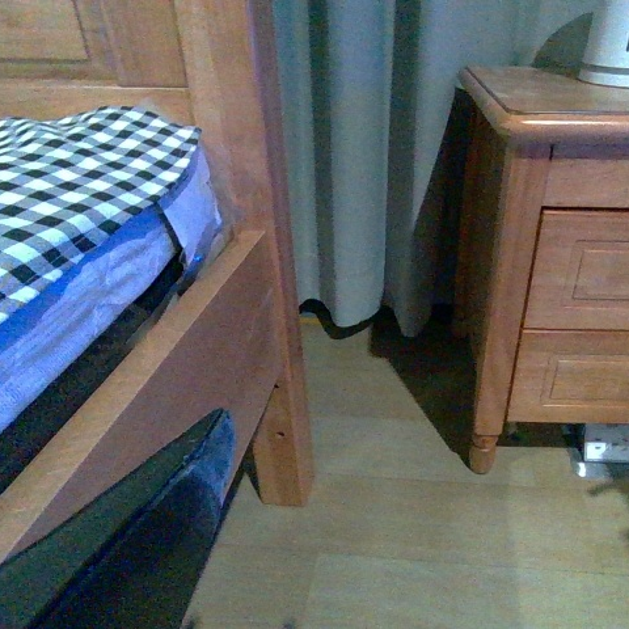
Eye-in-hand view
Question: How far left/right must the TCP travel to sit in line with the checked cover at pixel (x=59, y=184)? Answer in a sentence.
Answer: The arm's lateral step to align the jaws with the checked cover at pixel (x=59, y=184) is 20.0 centimetres left.

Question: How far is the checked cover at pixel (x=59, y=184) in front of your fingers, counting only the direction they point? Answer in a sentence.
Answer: Projected onto the approach axis, the distance from the fingertips to the checked cover at pixel (x=59, y=184) comes to 22.0 centimetres.

